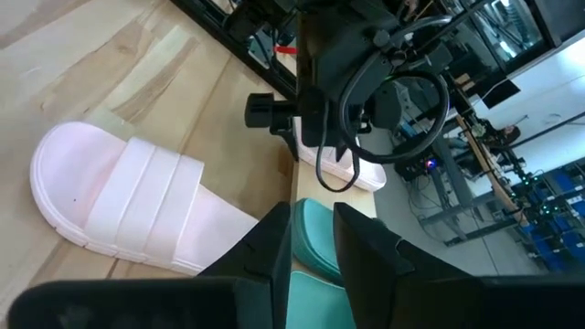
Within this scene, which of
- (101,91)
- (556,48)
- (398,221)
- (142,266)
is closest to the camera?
(142,266)

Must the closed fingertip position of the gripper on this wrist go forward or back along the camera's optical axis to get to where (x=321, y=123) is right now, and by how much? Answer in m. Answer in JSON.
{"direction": "forward", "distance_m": 0.178}

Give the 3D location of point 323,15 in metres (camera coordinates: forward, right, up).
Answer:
(0.264, 0.029, 0.132)

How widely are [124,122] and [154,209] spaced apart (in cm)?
13.5

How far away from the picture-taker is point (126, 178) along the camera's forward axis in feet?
0.793

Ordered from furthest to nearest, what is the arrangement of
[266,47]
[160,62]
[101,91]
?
[266,47] > [160,62] > [101,91]

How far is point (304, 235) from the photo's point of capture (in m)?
0.320

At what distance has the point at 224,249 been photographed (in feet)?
1.007

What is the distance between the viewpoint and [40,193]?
22.0cm

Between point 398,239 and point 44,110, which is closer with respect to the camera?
point 398,239

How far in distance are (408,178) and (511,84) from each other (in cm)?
161.2

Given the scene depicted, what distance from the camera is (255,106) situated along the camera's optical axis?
0.357 meters

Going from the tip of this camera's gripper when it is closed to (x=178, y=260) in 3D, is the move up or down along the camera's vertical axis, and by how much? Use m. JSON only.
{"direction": "down", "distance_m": 0.067}

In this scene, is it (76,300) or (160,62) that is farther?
(160,62)

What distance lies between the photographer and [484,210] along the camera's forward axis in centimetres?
322.3

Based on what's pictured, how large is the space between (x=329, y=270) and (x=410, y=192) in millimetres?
3366

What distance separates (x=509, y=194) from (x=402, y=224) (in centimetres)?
116.4

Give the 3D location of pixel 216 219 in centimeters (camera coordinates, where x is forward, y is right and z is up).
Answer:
(31.7, -8.0, -6.1)

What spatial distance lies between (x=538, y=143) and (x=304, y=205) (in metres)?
4.353

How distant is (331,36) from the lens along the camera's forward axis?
9.47 inches

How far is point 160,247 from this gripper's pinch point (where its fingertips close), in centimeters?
18.2

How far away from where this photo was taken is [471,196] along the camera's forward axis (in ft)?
9.957

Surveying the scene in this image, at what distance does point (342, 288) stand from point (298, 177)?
162 millimetres

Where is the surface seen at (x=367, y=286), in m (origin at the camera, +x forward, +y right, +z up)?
(0.074, 0.019, -0.031)

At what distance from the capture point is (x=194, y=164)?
0.282 metres

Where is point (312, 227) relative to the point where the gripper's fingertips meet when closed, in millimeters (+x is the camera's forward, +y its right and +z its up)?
(225, 13, -54)

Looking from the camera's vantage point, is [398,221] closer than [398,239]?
No
